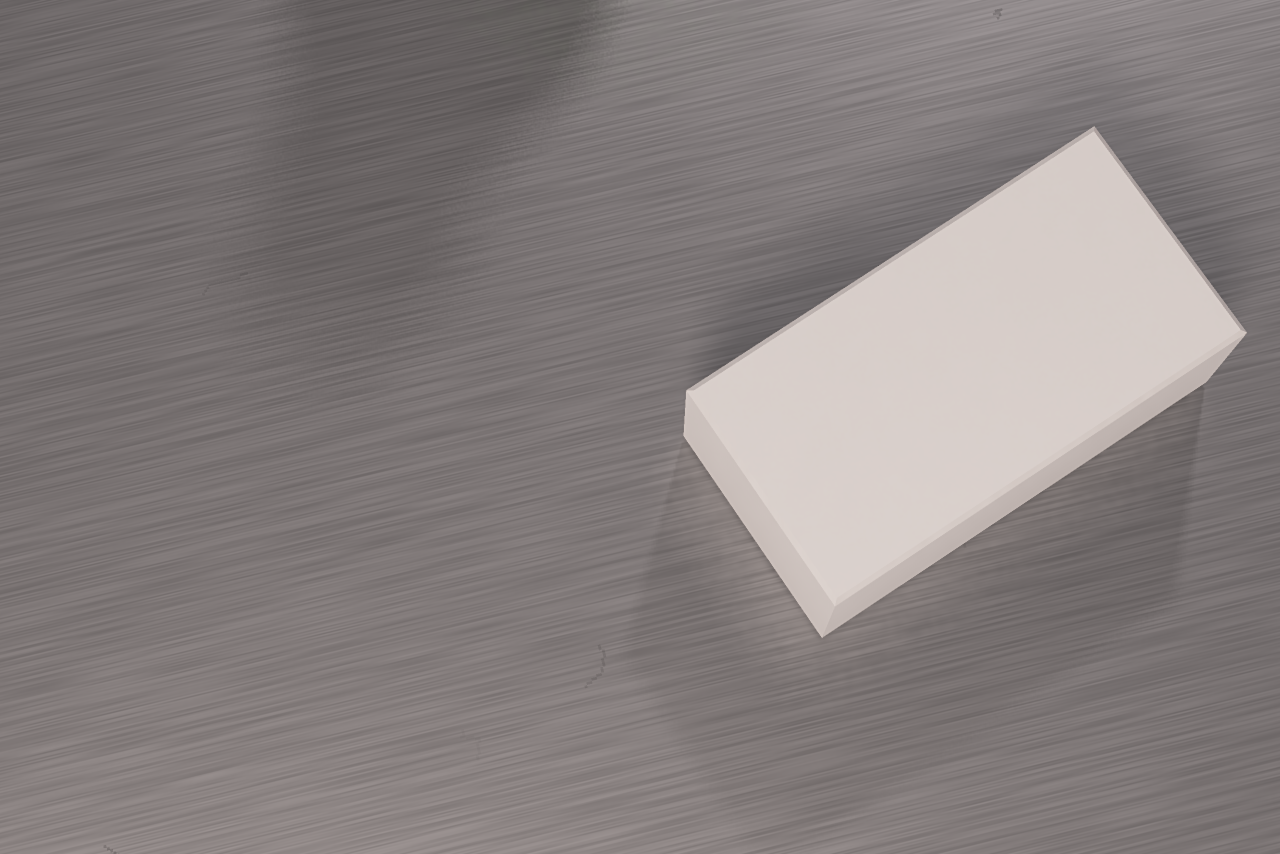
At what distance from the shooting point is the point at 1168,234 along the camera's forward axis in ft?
1.349

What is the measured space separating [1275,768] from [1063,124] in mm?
109

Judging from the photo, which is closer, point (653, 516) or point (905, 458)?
point (905, 458)

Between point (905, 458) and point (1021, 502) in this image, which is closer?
point (905, 458)

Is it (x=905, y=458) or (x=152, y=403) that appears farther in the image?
(x=152, y=403)

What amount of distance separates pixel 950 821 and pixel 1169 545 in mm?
56

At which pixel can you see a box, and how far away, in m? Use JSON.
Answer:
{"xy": [958, 380], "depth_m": 0.406}

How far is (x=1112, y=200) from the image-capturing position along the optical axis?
412 mm

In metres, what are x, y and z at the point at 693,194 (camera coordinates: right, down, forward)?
(0.009, -0.038, 0.446)

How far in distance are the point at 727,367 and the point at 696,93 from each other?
0.208 ft

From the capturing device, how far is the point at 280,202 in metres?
0.446

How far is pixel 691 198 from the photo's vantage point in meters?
0.446

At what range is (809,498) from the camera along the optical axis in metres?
0.402

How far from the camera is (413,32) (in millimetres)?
453

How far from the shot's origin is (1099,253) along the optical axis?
411 mm

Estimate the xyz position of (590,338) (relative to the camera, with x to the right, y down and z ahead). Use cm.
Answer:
(-0.8, -1.4, 44.1)

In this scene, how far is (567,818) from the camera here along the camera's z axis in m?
0.424
